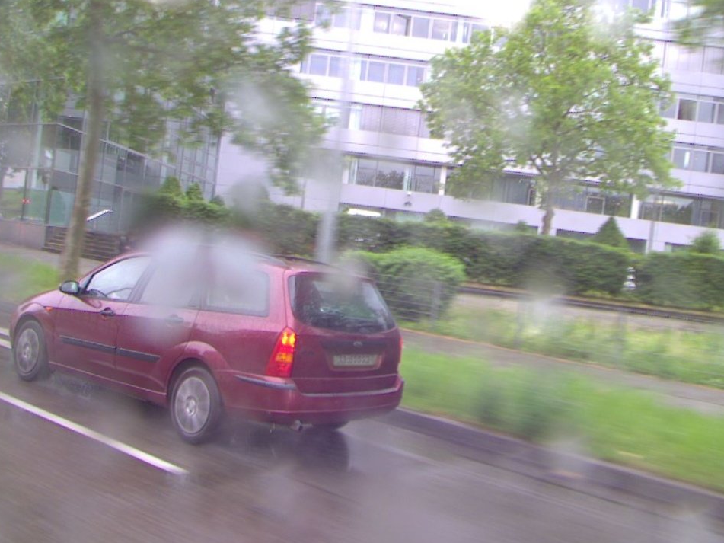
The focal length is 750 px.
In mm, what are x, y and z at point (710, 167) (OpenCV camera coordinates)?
(26688, -7709, 55422)

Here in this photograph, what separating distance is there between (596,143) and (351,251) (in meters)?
12.9

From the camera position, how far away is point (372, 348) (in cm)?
566

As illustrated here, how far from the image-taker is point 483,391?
747 centimetres

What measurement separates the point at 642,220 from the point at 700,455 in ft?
150

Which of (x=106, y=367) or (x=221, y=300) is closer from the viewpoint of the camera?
(x=221, y=300)

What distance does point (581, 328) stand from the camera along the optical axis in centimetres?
2029

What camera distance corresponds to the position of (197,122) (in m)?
14.5

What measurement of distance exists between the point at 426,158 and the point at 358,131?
555 centimetres

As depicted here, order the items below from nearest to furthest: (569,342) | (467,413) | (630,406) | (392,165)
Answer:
(467,413), (630,406), (569,342), (392,165)

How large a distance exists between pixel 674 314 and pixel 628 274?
78.8 inches

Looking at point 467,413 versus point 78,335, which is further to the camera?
point 467,413

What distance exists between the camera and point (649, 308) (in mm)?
25371

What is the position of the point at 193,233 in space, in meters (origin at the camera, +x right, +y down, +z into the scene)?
(-6.17, -1.34, 28.55)

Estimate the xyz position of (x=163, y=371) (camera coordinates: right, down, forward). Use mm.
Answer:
(-1593, 776, 6246)

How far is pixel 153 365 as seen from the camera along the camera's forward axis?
6372mm

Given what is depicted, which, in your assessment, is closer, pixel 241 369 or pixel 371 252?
pixel 241 369

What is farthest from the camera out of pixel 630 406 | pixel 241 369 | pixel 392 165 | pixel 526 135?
pixel 392 165

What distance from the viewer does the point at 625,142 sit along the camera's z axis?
2943cm

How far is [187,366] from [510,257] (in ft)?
68.8

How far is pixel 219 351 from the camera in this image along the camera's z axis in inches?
230

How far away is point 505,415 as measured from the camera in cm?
776

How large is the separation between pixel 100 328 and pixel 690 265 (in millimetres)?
23072
